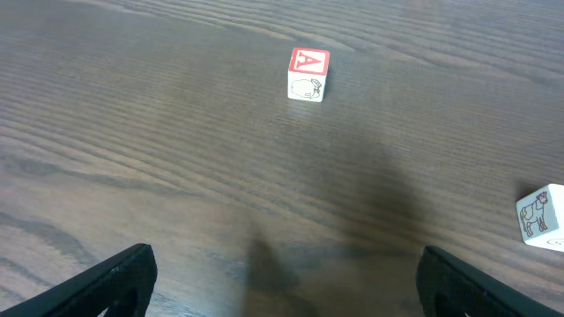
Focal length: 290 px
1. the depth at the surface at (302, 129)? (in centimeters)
approx. 23.1 cm
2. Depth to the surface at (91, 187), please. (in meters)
approx. 0.207 m
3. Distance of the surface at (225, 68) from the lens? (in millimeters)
approx. 268 mm
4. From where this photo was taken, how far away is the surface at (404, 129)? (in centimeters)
approx. 23.0 cm
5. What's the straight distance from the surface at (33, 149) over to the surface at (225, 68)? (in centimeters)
approx. 16.9 cm
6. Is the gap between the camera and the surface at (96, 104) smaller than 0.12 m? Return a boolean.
false
